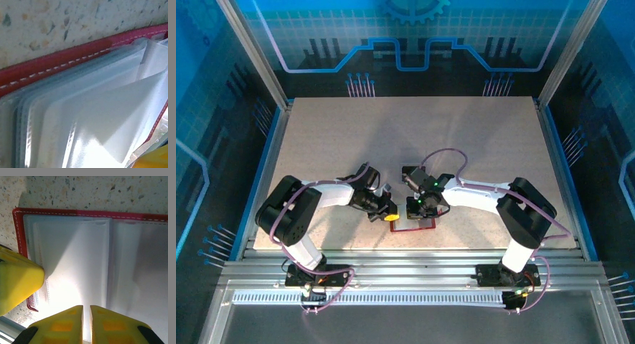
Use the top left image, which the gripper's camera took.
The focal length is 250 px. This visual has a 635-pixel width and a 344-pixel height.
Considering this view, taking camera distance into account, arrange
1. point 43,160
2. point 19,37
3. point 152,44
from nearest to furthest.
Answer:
point 19,37, point 43,160, point 152,44

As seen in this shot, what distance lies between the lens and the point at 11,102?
60 millimetres

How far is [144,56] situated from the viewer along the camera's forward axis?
111 mm

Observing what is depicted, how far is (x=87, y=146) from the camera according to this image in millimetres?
105

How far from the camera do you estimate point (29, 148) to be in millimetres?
72

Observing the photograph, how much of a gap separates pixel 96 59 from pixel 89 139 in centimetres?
3.7

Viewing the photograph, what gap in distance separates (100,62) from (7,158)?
1.70 inches

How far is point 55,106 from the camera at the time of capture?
0.07 meters

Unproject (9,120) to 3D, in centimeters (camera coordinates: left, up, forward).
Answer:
(2.0, -0.9, 6.3)

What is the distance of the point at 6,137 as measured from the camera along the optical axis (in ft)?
0.21

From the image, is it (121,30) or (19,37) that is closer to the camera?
(19,37)

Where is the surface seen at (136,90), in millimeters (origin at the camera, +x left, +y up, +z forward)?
(-24, -4, 119)

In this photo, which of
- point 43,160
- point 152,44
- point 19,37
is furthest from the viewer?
point 152,44

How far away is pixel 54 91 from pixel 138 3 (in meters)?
0.05

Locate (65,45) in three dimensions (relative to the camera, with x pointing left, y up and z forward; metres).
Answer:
(0.006, 0.011, 0.071)

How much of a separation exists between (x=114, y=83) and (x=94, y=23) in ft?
0.10

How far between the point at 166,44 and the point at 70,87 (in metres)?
0.07

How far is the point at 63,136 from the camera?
0.09 m

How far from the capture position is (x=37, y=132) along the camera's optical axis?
72 millimetres

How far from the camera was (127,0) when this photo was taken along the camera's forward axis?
85 millimetres

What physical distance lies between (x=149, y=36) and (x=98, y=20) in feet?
0.13

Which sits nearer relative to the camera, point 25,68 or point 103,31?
point 25,68

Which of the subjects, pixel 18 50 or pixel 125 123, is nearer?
pixel 18 50
